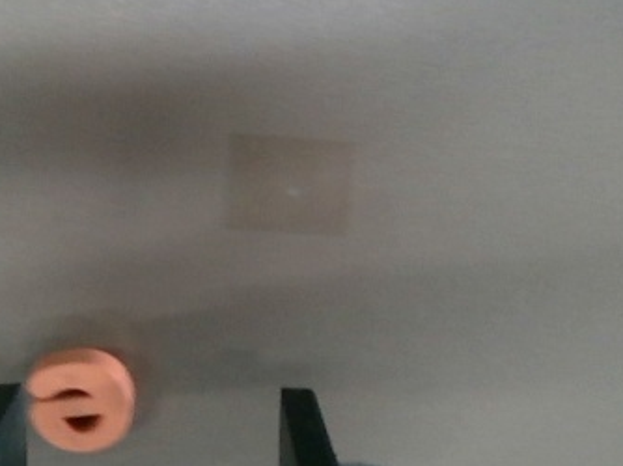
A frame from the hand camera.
The range from the camera to the spot at (441, 235) is 0.18m.
In camera coordinates, the spot at (478, 122) has a depth of 0.18m.
The actual distance between the spot at (170, 174) and the spot at (560, 301) is close to 0.10m.
The camera sees the spot at (314, 256) at a depth of 0.18m.
